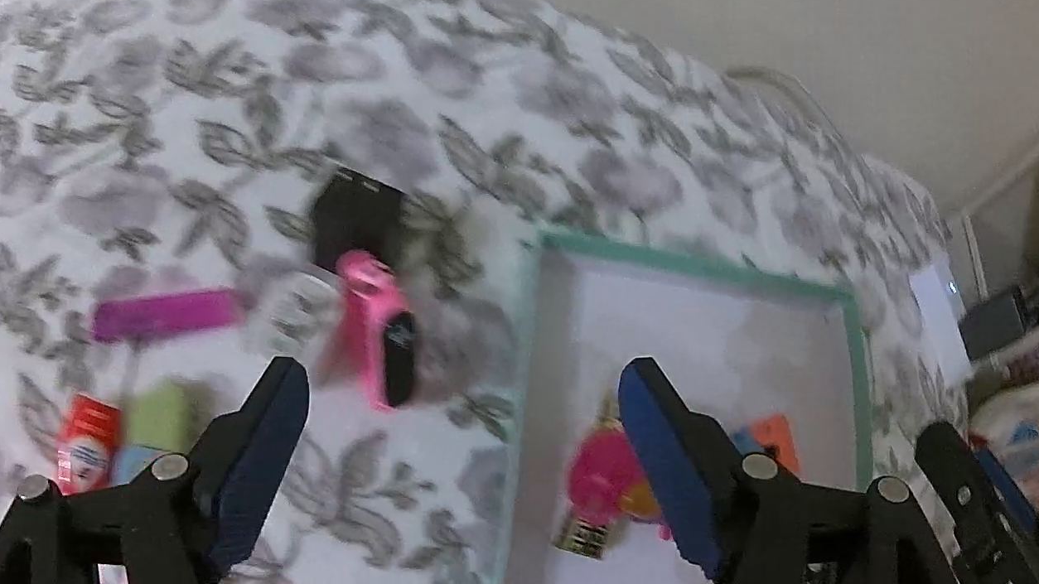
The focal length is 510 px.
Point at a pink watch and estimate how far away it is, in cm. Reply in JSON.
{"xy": [377, 319], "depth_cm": 19.6}
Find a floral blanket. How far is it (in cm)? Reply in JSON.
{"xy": [105, 113], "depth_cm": 28.1}
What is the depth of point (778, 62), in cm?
39.1
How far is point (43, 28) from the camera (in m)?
0.312
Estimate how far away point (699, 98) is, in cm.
37.0
